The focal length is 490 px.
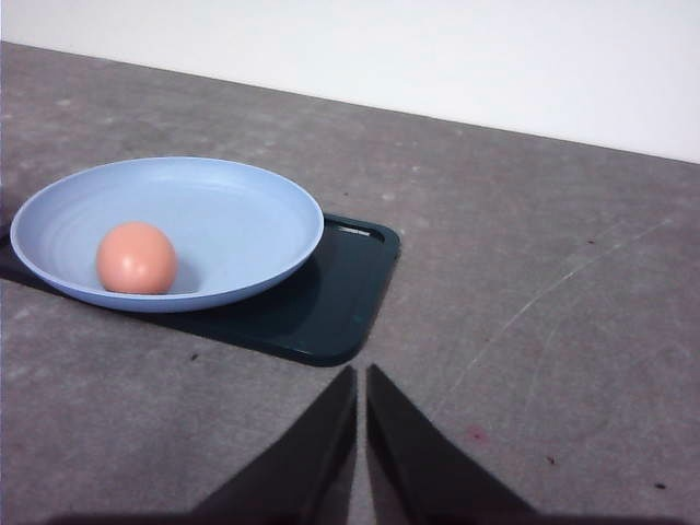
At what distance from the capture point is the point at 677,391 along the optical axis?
11.80 inches

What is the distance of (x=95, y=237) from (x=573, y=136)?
1.987ft

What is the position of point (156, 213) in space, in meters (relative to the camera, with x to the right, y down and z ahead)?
(-0.158, -0.037, 0.387)

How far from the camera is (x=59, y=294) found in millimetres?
309

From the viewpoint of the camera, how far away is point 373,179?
0.508 meters

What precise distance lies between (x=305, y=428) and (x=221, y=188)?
1.182ft

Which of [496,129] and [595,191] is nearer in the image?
[595,191]

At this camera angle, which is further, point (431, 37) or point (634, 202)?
point (431, 37)

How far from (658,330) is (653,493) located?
0.468ft

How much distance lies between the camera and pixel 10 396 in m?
0.244

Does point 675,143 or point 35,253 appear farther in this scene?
point 675,143

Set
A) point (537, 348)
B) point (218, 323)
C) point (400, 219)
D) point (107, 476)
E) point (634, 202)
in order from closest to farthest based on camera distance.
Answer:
point (107, 476) < point (218, 323) < point (537, 348) < point (400, 219) < point (634, 202)

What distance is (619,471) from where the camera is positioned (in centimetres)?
24.8

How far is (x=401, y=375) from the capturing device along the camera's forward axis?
0.938ft

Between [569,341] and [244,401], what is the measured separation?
21.1 centimetres

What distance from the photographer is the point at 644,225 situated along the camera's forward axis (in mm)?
487

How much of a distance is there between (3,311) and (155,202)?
0.448 ft

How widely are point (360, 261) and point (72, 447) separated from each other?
0.701 ft

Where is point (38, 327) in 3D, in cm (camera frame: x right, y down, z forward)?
(-18.4, 3.8, 28.5)

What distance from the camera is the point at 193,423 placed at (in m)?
0.243

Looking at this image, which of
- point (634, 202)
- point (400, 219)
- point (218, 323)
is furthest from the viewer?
point (634, 202)

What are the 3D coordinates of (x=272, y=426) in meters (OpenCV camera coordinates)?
(-0.043, 0.082, 0.248)

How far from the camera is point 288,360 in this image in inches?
11.25
